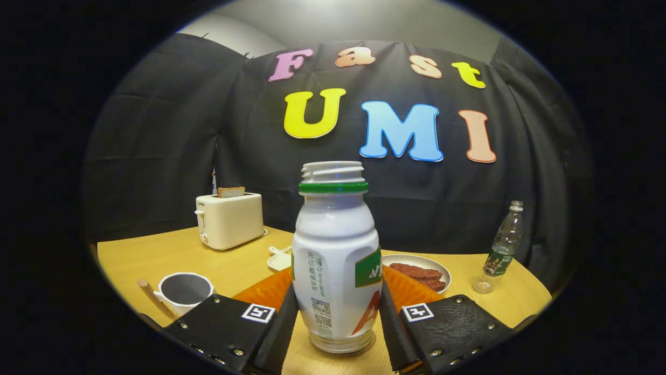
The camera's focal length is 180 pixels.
pixel (441, 141)–pixel (227, 136) distance (cm) ... 112.8
white juice bottle (x, y) ... (336, 254)
farther item, the white plate vs pixel (385, 73) ... pixel (385, 73)
cream toaster visible ... yes
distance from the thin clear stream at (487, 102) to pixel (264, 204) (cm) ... no thin clear stream in this image
